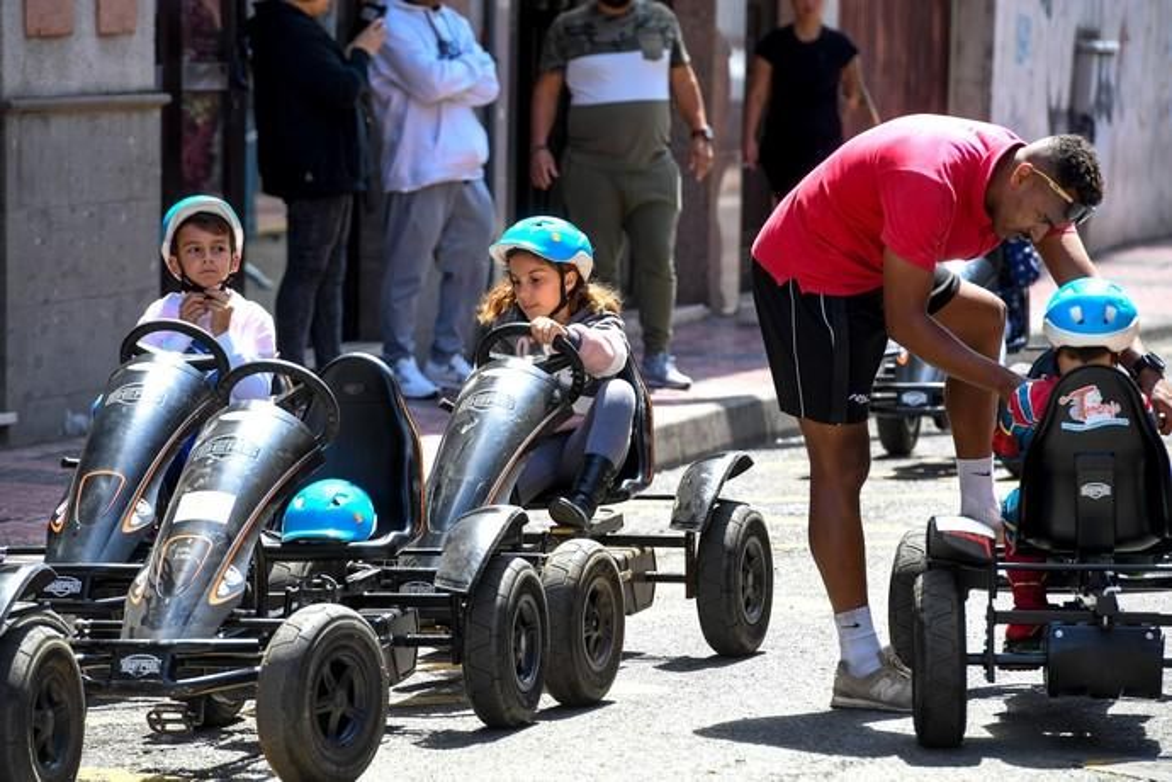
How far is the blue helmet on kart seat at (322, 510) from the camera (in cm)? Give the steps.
Endpoints: (282, 515), (378, 516)
True size ≈ 22.3 cm
Size in the image = √((378 − 282)² + (516 − 515)²) = 96 px
Focal length ≈ 5570 px
Depth = focal length × true size ÷ size in the image = 5570 × 22.3 ÷ 96 = 1293.9 cm
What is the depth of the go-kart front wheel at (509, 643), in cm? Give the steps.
Endpoints: (509, 556), (495, 729)
True size ≈ 39.3 cm
Size in the image = √((509 − 495)² + (729 − 556)²) = 174 px
Depth = focal length × true size ÷ size in the image = 5570 × 39.3 ÷ 174 = 1258.1 cm
